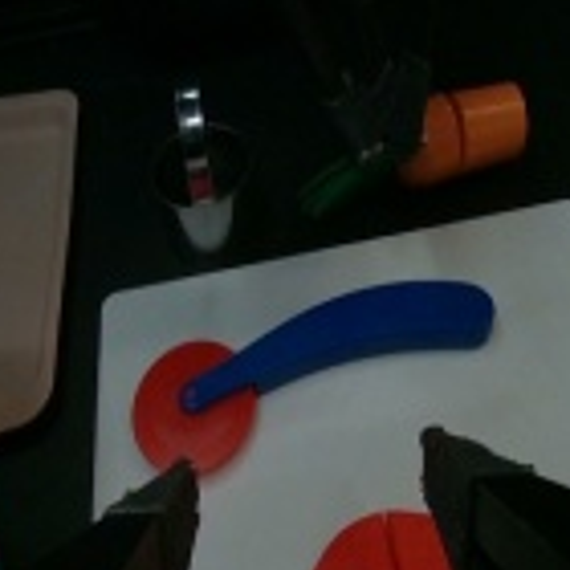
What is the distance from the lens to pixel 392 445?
346mm

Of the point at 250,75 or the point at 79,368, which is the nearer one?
the point at 79,368

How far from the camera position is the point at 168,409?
14.29 inches

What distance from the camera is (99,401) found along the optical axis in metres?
0.381

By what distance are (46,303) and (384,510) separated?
24.9 centimetres

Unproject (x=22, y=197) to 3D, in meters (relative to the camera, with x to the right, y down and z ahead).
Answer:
(-0.198, -0.049, 0.493)

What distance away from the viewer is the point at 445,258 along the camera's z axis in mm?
418

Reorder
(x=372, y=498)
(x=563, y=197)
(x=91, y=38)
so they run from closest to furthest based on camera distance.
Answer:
1. (x=372, y=498)
2. (x=563, y=197)
3. (x=91, y=38)

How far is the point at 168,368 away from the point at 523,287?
0.223m

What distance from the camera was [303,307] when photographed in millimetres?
406

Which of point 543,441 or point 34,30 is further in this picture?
point 34,30

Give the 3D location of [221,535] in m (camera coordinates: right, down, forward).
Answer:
(-0.033, 0.098, 0.325)

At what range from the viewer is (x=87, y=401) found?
0.383 metres

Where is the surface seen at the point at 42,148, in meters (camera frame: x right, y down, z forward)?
(-0.193, -0.081, 0.523)

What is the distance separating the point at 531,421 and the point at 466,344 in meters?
0.050

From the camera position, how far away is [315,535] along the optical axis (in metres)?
0.321

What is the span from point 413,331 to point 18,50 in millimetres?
441

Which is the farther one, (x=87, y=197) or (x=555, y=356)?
(x=87, y=197)

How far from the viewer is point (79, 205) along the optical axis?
48.3 cm

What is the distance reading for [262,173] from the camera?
1.589ft

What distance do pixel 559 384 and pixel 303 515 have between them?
0.520ft

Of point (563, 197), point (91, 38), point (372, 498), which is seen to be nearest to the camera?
point (372, 498)

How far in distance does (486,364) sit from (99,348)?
0.237 m
